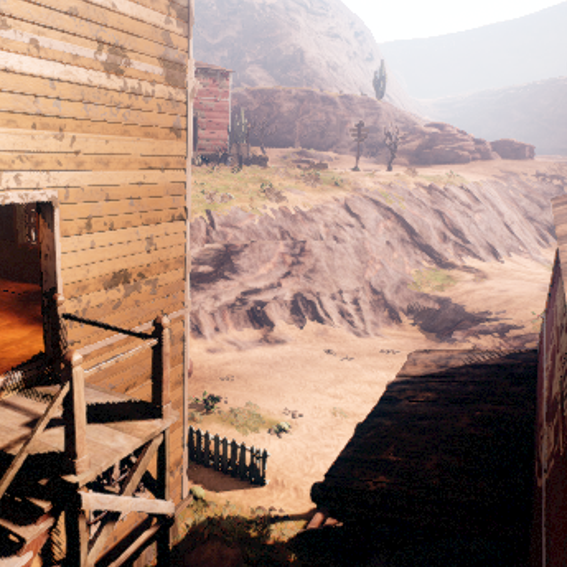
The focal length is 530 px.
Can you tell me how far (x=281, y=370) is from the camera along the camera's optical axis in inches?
796

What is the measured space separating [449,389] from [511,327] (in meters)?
14.6

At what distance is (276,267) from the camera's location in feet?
85.6

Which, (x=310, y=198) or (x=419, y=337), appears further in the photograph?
(x=310, y=198)

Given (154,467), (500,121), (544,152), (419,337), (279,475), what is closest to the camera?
(154,467)

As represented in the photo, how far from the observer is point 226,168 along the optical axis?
34544mm

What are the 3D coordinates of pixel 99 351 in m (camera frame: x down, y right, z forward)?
(1.02, -2.77, 7.54)

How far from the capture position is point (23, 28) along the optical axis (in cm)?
566

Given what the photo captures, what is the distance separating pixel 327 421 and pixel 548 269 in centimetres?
2162

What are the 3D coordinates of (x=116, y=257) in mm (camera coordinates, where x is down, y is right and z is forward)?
(-381, -2522, 7605)

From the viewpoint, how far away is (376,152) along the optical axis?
57379mm

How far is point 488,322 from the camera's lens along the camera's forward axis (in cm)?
2380

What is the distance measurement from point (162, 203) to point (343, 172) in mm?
29211

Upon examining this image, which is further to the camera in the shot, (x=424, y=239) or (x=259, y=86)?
(x=259, y=86)

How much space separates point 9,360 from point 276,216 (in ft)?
71.5

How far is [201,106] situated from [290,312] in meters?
22.6

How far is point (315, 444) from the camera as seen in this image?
591 inches

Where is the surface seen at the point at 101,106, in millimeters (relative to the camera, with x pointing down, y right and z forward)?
(-2412, -2499, 6945)

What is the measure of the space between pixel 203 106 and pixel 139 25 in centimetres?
3512

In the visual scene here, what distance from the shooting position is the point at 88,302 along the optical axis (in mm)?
7181

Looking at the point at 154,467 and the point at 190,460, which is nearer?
the point at 154,467

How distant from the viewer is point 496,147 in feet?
180

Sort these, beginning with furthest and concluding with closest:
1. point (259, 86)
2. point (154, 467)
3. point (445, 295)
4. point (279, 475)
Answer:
point (259, 86) → point (445, 295) → point (279, 475) → point (154, 467)
